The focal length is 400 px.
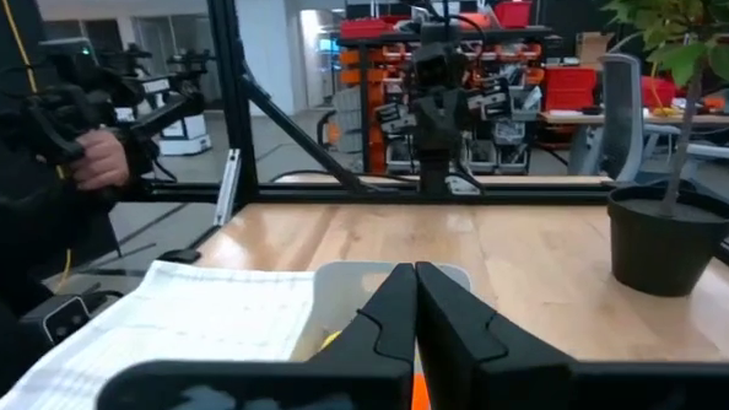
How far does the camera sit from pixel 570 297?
0.451m

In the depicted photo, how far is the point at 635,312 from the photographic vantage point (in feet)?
1.381

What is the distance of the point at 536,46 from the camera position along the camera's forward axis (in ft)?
6.708

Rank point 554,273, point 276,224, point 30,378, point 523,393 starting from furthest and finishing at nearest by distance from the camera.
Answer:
point 276,224 → point 554,273 → point 30,378 → point 523,393

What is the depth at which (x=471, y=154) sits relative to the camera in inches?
91.13

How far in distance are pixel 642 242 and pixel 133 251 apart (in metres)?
2.673

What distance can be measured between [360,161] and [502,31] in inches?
48.66

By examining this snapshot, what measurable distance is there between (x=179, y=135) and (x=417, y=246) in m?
3.976

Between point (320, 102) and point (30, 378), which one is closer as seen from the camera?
point (30, 378)

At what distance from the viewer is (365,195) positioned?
0.755m

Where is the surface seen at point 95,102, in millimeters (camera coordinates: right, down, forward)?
(-429, -163, 636)

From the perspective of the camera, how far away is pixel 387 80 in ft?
7.934

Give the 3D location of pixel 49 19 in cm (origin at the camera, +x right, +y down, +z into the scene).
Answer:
(-327.5, -193.2, 416.8)

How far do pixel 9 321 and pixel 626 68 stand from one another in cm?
202.7

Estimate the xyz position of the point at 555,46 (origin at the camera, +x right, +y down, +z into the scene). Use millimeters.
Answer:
(1008, -839, 2064)

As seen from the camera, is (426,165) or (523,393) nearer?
(523,393)

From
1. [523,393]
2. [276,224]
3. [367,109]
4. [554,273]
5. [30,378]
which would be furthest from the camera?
[367,109]

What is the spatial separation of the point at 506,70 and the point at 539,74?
177mm

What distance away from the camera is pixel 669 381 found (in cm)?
3.3

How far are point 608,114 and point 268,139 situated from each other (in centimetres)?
293.6

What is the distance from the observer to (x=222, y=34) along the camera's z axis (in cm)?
68.0

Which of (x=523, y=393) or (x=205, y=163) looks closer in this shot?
(x=523, y=393)

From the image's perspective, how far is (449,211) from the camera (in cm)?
70.9
